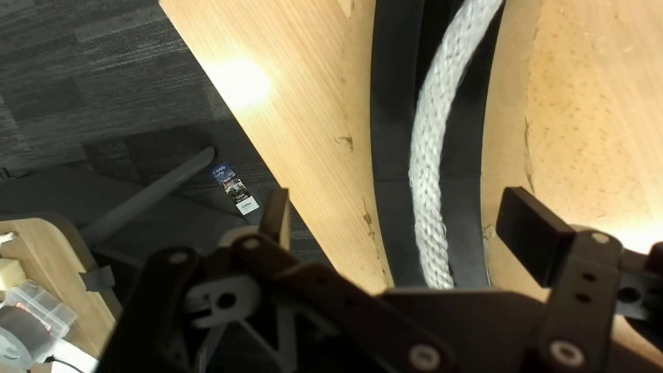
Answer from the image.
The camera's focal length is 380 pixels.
Along the camera's viewing axis, the point at (273, 76) is 302 millimeters out.
In the real scene, the point at (256, 86) and the point at (273, 76) are separated by 18 millimeters, point to point.
From the lens, the point at (39, 133) is about 1430 millimeters away.
Measured in 3D, the distance from the point at (19, 172) to the point at (648, 284) is 1982 millimeters.
